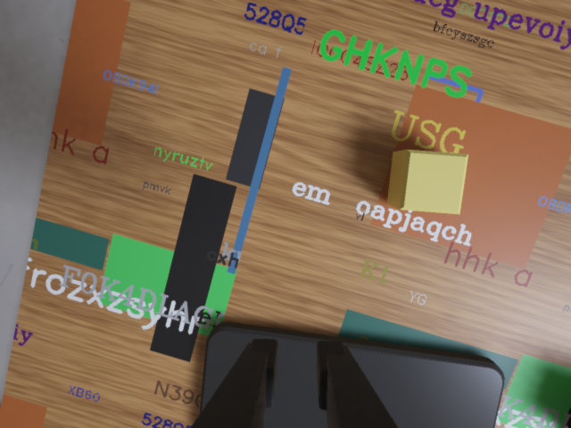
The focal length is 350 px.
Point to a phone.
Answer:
[389,367]

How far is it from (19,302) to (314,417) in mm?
158

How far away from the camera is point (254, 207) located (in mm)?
164

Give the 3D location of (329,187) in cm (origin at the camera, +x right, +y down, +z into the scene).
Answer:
(2.0, -1.2, 16.1)

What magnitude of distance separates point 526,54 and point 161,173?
0.169 m

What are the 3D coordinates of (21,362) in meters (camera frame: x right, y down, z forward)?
(-0.136, 0.077, 0.180)

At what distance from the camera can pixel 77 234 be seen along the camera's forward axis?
0.557ft

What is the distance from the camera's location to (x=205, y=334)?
17.3 centimetres

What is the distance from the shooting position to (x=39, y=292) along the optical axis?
0.573ft

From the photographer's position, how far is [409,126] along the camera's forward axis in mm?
156

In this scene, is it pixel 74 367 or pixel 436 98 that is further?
pixel 74 367

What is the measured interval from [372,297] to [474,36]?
0.405 ft

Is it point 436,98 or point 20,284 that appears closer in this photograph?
point 436,98

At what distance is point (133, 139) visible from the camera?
0.162 metres

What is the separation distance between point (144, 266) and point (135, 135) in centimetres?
6.3

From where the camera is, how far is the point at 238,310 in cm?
17.1

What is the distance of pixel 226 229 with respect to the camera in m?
0.166

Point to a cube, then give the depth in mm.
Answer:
(427,181), 135 mm
